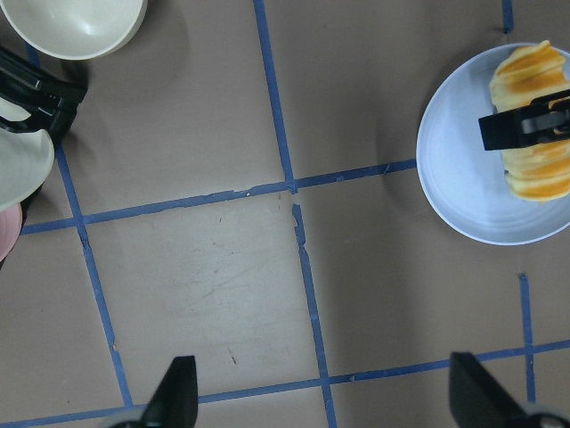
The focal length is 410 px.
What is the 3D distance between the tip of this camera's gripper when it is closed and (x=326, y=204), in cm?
30.3

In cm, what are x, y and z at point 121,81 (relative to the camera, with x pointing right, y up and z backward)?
(-17.3, 14.0, -43.1)

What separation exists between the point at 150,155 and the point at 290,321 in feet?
0.801

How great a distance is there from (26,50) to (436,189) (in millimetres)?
452

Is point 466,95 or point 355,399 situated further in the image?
point 355,399

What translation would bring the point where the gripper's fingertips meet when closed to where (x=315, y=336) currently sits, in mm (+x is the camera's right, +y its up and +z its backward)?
(21, -84, -324)

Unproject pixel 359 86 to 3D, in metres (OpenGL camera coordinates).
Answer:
(0.075, 0.134, -0.428)

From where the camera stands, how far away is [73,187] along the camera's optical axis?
454mm

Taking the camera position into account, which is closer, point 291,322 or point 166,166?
point 166,166

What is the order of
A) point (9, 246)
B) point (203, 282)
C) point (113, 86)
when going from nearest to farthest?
1. point (9, 246)
2. point (113, 86)
3. point (203, 282)

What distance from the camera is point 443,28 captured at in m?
0.416

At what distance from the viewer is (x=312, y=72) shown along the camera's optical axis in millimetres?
426

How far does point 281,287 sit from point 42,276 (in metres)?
0.276

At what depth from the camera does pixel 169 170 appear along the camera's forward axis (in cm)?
44.9

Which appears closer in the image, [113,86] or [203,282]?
[113,86]

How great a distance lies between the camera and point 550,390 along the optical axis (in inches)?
19.39

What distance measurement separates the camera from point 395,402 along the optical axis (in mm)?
499

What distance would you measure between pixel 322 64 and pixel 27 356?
482 mm

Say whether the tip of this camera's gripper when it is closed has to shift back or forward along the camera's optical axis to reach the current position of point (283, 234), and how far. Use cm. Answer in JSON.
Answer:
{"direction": "forward", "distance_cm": 30.1}

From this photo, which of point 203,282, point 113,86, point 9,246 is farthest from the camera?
point 203,282

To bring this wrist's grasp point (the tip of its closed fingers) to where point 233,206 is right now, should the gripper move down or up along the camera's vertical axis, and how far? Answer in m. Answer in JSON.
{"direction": "up", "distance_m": 0.068}

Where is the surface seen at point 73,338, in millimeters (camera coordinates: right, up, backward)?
(-254, -146, -490)

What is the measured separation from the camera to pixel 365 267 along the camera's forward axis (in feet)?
1.532

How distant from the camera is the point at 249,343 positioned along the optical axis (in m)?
0.488

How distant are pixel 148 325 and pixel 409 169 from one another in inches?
13.63

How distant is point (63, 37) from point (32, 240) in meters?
0.223

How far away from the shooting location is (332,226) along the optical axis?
0.458 m
